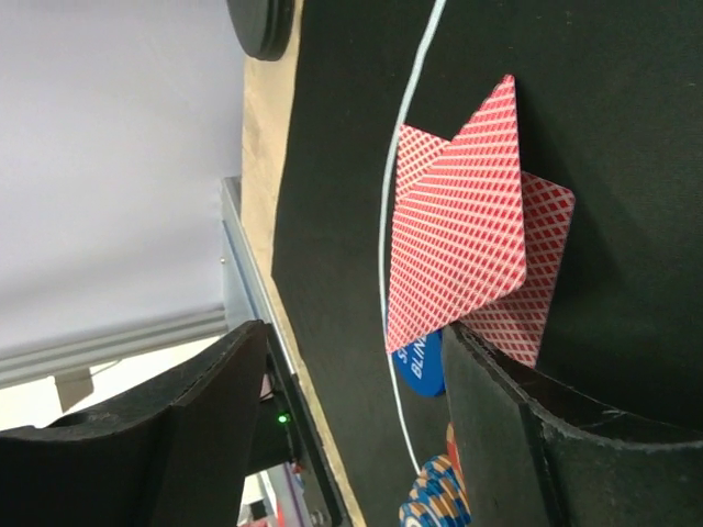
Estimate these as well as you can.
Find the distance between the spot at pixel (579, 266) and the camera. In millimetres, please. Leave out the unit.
124

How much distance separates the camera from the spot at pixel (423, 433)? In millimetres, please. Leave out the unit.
227

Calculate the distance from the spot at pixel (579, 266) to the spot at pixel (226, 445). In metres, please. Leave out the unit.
0.097

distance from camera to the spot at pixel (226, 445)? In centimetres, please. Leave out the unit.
10.1

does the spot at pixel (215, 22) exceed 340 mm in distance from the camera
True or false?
True.

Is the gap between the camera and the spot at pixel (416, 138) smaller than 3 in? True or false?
False.

